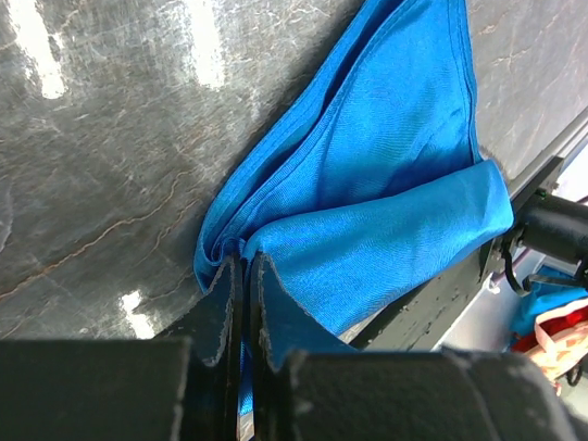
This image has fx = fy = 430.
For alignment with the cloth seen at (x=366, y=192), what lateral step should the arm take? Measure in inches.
2.2 in to the right
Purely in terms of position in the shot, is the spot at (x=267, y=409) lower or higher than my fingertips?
lower
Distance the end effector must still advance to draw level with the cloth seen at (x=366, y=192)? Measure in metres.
roughly 0.057 m
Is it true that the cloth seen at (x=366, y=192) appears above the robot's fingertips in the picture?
yes
